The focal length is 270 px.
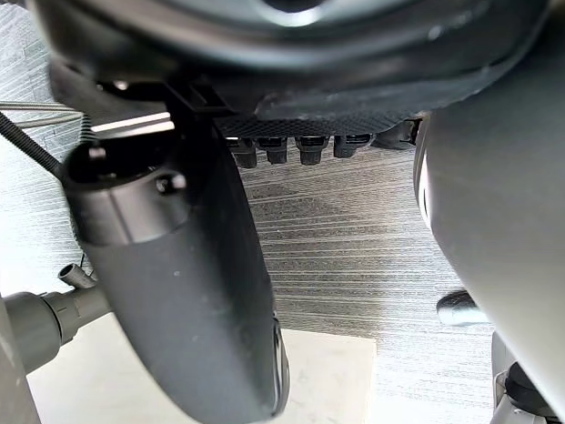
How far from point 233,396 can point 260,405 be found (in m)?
0.01

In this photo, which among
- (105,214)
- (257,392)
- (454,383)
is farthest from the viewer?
(454,383)

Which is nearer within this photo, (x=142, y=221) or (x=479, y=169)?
(x=142, y=221)

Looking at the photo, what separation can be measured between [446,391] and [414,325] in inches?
7.49

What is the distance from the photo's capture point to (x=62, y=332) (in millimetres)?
395

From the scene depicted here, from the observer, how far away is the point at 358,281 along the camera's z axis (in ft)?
2.35

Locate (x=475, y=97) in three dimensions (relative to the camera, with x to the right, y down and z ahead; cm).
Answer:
(5.6, -3.3, 7.9)

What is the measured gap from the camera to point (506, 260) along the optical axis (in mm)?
84

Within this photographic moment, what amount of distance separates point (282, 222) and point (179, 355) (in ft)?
2.31

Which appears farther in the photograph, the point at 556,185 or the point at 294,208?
the point at 294,208

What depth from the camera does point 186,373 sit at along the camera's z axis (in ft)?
0.24

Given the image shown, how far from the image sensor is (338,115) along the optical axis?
6.4cm

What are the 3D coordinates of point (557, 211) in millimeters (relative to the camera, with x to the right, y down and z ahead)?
(72, 0, 69)

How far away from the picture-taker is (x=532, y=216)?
7.5 centimetres

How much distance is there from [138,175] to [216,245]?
0.02 meters

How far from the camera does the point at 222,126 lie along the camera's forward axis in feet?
0.23

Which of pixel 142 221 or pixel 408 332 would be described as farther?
pixel 408 332

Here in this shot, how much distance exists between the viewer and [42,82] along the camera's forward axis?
982 mm

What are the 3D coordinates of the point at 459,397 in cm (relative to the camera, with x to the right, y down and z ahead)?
(44.5, 46.5, 66.5)

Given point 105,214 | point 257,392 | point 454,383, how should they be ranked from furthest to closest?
point 454,383
point 257,392
point 105,214

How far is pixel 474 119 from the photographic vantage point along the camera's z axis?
0.08 m

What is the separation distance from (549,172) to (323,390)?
555mm

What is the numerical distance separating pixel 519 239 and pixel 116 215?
0.10 metres
